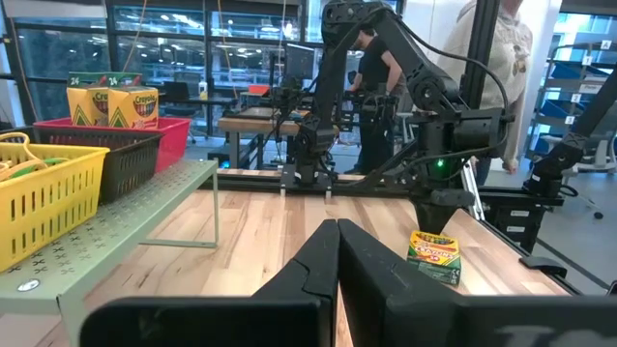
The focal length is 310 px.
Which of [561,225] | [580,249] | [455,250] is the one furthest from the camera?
[561,225]

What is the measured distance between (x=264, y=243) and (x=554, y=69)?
4.461 meters

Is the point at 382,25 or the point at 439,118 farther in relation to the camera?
the point at 382,25

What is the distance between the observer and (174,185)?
35.6 cm

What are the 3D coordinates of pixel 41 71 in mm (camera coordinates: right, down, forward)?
(-3048, -1169, 3576)

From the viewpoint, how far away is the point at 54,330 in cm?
32.0

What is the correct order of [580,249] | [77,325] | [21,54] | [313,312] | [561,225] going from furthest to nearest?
[21,54] → [561,225] → [580,249] → [77,325] → [313,312]

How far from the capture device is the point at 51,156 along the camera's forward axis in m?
0.259

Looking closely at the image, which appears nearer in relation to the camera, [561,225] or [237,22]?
[561,225]

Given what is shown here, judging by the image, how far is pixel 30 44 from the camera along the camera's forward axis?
352.0 cm

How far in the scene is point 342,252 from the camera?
3.35 inches

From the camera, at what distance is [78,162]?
0.752 feet

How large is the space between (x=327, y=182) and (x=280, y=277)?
708mm

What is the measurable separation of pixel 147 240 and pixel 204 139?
345.6 cm

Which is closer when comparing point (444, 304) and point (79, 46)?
point (444, 304)

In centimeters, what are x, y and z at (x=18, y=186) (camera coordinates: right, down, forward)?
(-16.8, 0.7, 18.1)

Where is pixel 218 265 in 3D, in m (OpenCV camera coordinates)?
(-0.130, 0.132, 0.449)

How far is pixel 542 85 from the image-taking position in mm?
3568

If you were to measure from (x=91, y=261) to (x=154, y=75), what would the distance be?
398.5 cm

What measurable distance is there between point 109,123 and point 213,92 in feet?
11.557

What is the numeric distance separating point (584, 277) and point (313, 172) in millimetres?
2519

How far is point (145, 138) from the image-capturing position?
363mm

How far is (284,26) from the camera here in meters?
3.541
